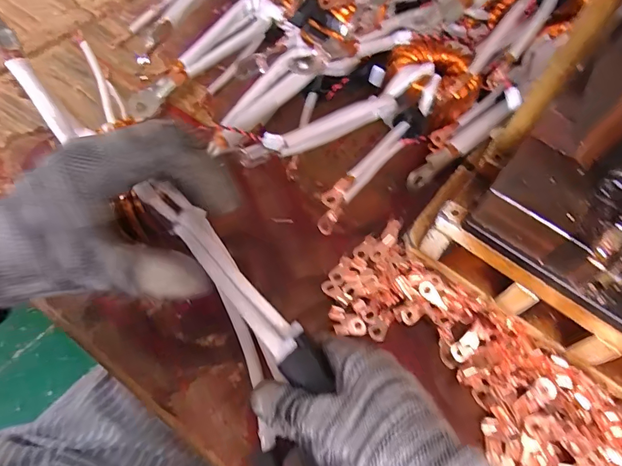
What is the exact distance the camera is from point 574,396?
280mm

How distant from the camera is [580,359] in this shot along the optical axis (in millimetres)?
284

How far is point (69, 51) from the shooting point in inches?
17.12

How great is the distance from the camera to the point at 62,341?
986mm

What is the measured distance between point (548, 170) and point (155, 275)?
0.760ft

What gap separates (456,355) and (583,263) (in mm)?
103

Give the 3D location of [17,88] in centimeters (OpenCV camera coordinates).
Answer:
(-27.9, -13.8, 39.7)

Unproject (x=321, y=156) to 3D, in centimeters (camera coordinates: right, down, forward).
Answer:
(0.9, -6.9, 37.8)

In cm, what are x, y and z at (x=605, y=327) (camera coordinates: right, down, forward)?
(18.0, 5.8, 25.5)

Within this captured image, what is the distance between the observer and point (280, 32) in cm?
44.2

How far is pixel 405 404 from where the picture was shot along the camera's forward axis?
186mm

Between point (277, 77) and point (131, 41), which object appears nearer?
point (277, 77)

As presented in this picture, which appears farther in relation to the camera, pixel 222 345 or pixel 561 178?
pixel 222 345

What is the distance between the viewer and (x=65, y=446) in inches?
14.06

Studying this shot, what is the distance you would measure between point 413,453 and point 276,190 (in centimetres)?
23.4

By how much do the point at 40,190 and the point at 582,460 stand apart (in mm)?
335

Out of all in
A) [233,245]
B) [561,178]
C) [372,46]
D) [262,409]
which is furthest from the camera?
[372,46]

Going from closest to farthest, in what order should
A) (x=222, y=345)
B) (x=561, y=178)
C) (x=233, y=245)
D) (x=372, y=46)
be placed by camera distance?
(x=561, y=178)
(x=222, y=345)
(x=233, y=245)
(x=372, y=46)

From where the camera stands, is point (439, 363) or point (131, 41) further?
point (131, 41)

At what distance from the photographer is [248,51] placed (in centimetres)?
42.6

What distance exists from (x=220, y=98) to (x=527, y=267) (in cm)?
30.9

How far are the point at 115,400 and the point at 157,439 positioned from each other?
5.6 cm

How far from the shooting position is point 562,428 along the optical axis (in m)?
0.268
